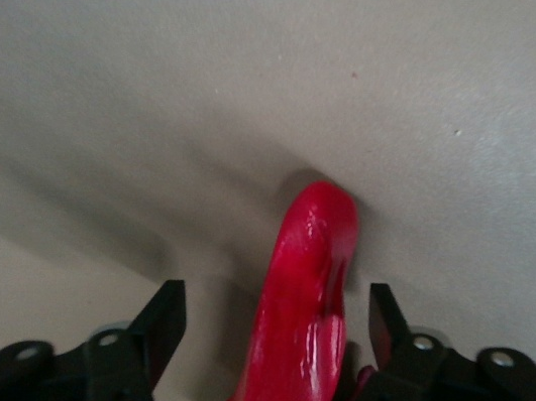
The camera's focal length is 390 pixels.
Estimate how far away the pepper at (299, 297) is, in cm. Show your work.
True size ~ 3.1 cm
Endpoints: (263, 287), (343, 311)
Size in pixels = sqrt((343 - 263)**2 + (311 - 287)**2) = 84 px
Distance from the camera = focal length * true size / size in pixels = 390 * 3.1 / 84 = 14.4 cm
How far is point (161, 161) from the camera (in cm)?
15.5
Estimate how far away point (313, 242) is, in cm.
13.0
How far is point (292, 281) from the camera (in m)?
0.131
